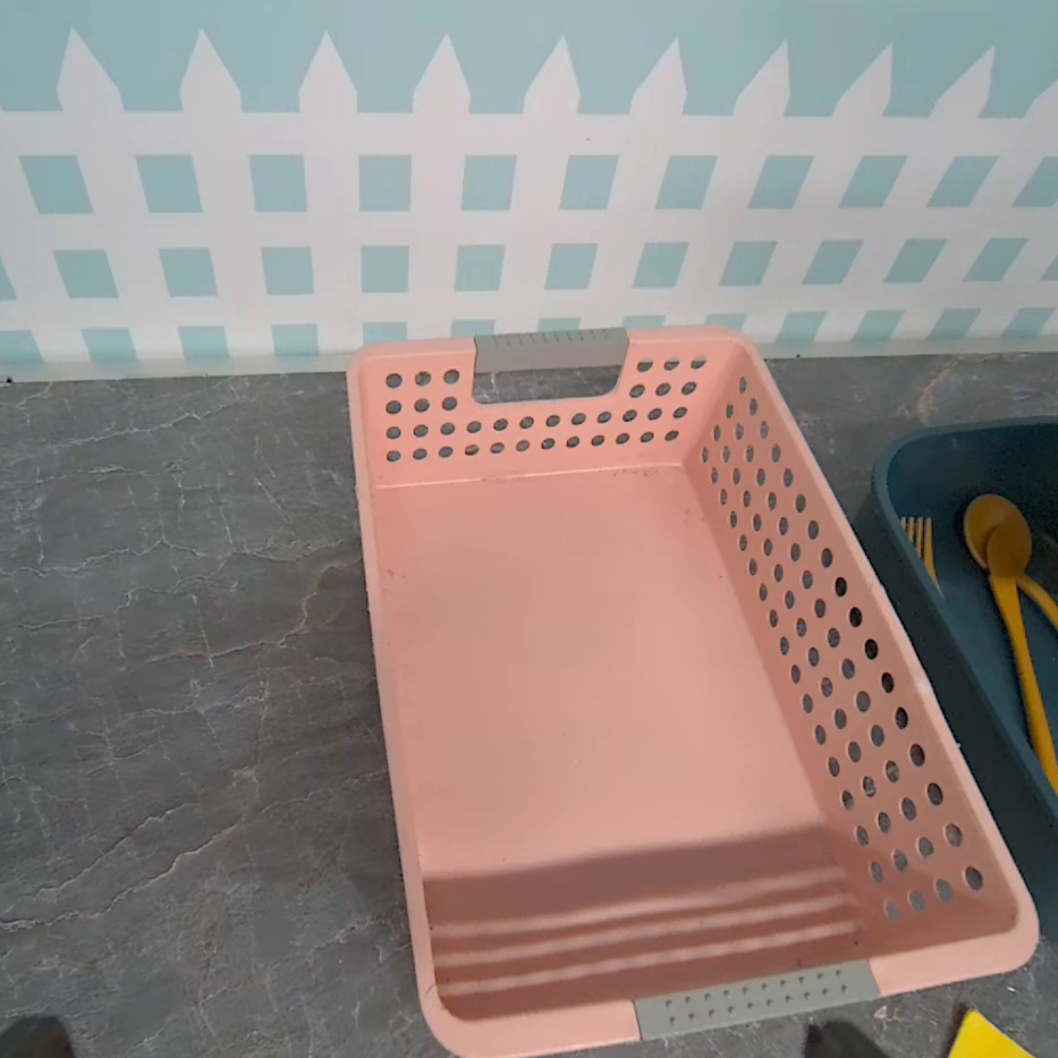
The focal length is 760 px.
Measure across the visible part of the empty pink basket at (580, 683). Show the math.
True size ≈ 29.9 cm
Edges: (640, 331), (738, 1022)
Size in pixels = sqrt((738 - 640)^2 + (1022 - 331)^2) = 698 px
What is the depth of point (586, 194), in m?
0.456
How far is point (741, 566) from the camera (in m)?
0.404
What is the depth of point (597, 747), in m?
0.364
